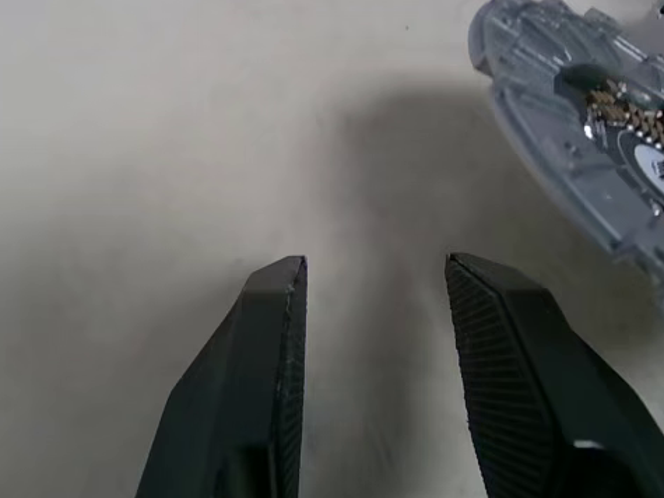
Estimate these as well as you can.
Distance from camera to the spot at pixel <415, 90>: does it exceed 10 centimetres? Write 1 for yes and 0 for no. 1
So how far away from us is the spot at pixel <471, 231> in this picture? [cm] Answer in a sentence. Along the camera's viewing axis, the spot at pixel <471, 231> is 12.5 centimetres out.
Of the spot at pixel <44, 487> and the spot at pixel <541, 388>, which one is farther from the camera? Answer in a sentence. Comparing the spot at pixel <44, 487> and the spot at pixel <541, 388>, the more distant object is the spot at pixel <44, 487>.
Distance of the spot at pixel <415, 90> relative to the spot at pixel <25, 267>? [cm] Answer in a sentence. A straight line from the spot at pixel <25, 267> to the spot at pixel <415, 90> would be 10.4 centimetres long.
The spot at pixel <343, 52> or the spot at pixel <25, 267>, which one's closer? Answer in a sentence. Between the spot at pixel <25, 267> and the spot at pixel <343, 52>, the one that comes first in depth is the spot at pixel <25, 267>.
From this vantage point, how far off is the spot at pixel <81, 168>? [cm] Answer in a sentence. The camera sees the spot at pixel <81, 168> at a depth of 12.6 centimetres.
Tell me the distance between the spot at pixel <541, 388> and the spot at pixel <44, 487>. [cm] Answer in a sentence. Measured in 3D, the distance from the spot at pixel <541, 388> to the spot at pixel <44, 487> is 8.1 centimetres.
